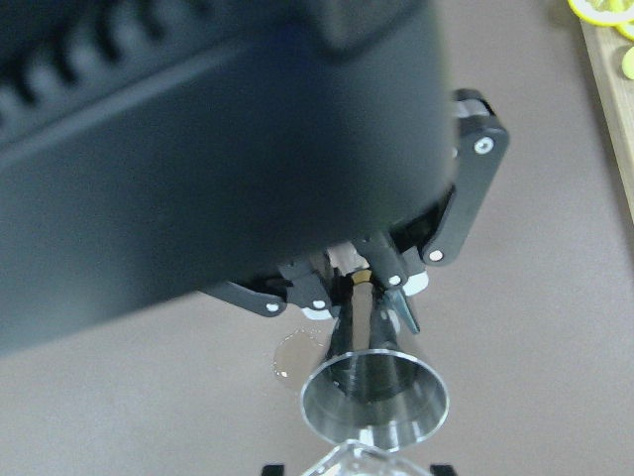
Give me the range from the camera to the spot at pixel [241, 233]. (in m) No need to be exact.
0.10

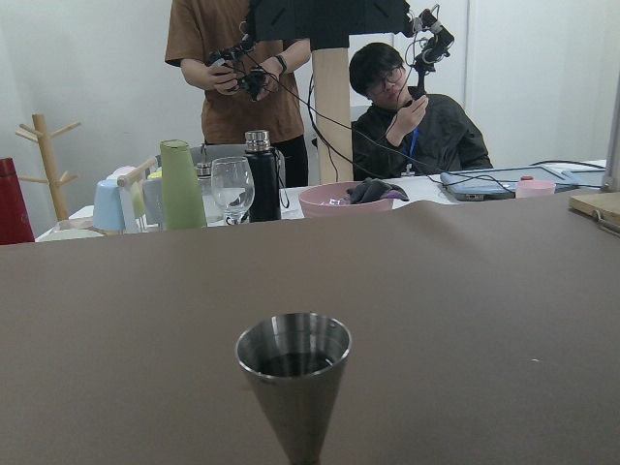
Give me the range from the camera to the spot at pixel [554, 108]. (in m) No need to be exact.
2.72

